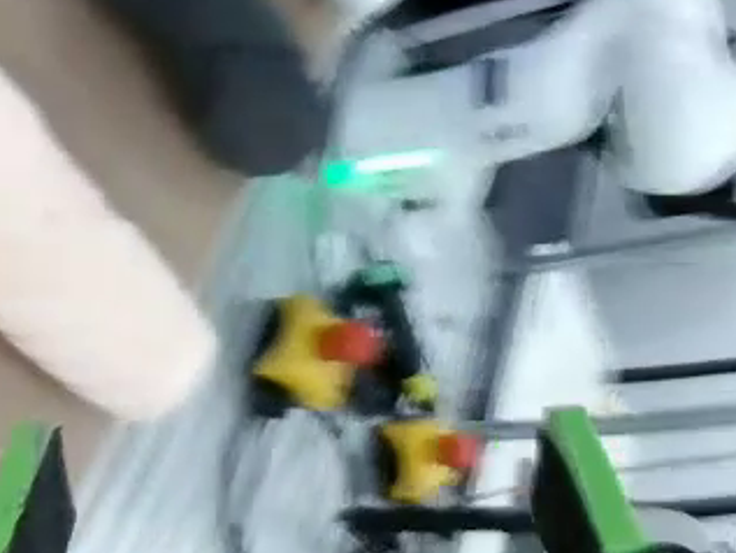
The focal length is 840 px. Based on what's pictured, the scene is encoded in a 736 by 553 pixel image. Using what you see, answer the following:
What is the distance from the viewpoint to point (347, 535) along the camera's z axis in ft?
2.77

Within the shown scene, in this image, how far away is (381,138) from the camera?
0.90 metres

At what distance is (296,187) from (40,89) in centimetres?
43.4

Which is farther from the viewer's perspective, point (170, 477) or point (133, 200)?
point (170, 477)

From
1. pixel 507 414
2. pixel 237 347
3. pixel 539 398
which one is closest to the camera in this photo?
pixel 237 347

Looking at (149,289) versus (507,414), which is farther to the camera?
(507,414)

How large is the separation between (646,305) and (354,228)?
2.38m

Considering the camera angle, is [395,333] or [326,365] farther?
[395,333]

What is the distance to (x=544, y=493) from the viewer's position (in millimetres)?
136

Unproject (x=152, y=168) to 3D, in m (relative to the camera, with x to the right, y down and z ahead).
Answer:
(-0.126, -0.063, 0.479)

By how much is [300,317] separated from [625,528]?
0.64 meters

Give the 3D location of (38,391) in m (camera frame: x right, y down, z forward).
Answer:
(-0.164, 0.060, 0.399)

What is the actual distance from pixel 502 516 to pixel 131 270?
1.437ft

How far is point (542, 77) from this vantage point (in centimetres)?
80.3

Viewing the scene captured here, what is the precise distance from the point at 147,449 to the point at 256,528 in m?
0.15

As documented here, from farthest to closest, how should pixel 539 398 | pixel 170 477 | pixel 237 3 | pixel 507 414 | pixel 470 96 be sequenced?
pixel 539 398 → pixel 507 414 → pixel 470 96 → pixel 170 477 → pixel 237 3

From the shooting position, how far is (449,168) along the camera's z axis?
0.90 meters

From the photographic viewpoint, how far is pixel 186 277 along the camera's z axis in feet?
1.62

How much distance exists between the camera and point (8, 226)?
0.32 metres

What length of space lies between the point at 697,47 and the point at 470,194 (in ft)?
1.04

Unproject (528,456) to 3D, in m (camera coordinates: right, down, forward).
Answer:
(0.218, 0.244, 1.113)

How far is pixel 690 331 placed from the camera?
2.88m

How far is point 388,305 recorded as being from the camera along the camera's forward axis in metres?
0.88
